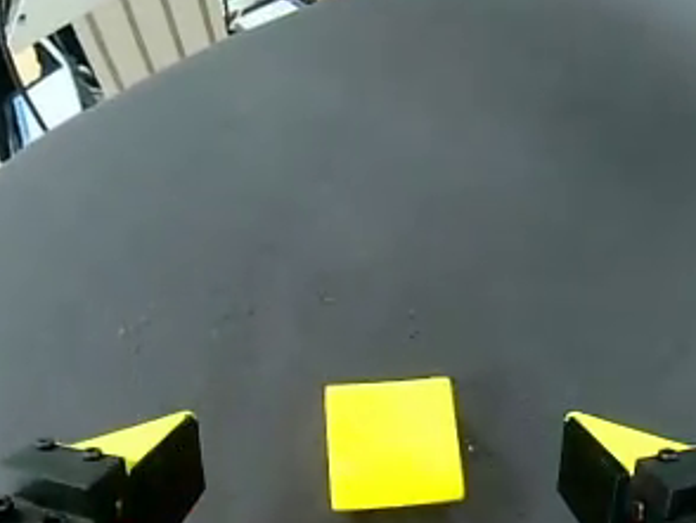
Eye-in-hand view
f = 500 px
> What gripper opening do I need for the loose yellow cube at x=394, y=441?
29 millimetres
